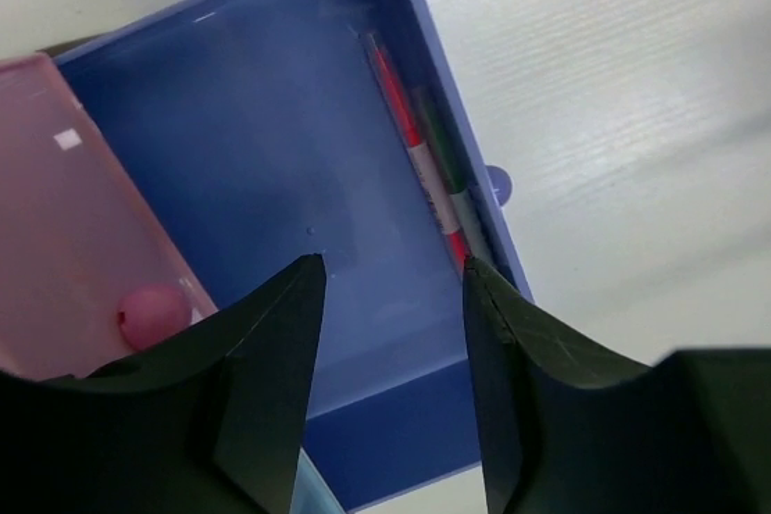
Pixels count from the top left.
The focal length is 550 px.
Operator: What's the fingertip-to-target distance if the target is the green pen at (438,141)?
Robot: 11 cm
Operator: Would you say the blue container at (236,102) is left or right of the gripper?
Robot: left
Operator: Could you tell me how far to the left or right the pink box at (64,238) is from the fingers?
Robot: left: 8 cm
Operator: Teleop check — nudging the hand 20 cm forward, would it still be short of the blue container at (236,102)? Answer yes or no.
Robot: no
Operator: Are my finger tips less than 28 cm off from the red pen at (385,71)? Answer yes or no.
Robot: yes
